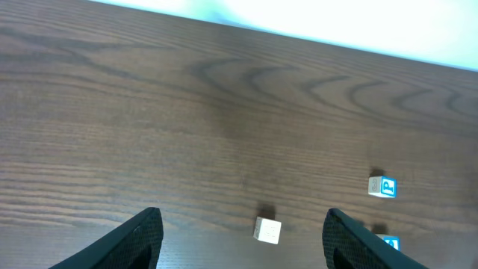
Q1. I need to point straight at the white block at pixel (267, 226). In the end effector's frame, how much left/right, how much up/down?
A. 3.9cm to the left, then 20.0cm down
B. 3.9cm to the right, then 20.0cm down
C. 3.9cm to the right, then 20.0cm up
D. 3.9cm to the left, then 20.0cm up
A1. B.

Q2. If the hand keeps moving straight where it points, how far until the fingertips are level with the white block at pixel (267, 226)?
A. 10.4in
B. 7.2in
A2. B.

